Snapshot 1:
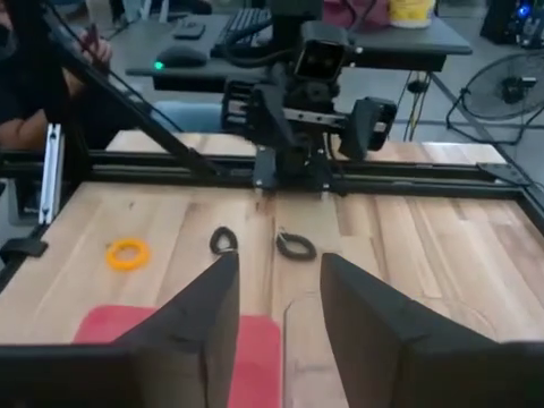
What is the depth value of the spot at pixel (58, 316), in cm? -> 40.7 centimeters
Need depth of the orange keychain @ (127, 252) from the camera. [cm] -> 48.9 centimeters
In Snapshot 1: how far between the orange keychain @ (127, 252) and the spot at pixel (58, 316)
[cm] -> 11.6 centimeters
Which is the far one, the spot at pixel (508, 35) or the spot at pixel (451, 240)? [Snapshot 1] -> the spot at pixel (508, 35)
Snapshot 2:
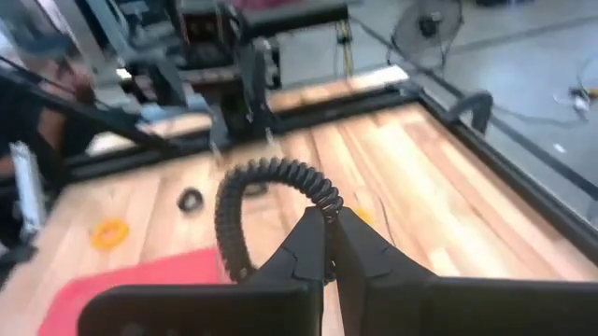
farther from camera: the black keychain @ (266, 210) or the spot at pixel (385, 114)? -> the spot at pixel (385, 114)
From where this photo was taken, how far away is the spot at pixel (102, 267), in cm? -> 42.3 centimeters
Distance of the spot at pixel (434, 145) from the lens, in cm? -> 50.5 centimeters
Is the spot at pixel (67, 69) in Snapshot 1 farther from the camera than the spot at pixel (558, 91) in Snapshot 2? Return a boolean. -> false
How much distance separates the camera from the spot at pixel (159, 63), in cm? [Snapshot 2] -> 33.8 centimeters
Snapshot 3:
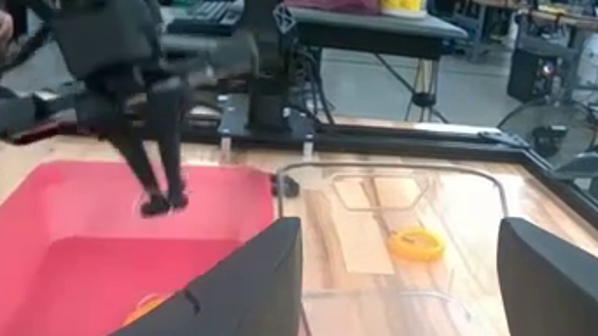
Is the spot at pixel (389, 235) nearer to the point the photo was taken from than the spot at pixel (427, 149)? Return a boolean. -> true
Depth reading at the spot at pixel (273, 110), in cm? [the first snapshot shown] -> 34.4 centimeters
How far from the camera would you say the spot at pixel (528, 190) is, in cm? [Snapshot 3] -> 69.6 centimeters
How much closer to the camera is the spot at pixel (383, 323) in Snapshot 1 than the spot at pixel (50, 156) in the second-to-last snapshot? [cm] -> 48.4 centimeters
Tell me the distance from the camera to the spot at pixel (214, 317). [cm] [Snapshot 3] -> 6.8 centimeters
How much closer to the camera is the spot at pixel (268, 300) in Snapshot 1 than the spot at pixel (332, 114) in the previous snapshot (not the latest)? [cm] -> 16.9 centimeters
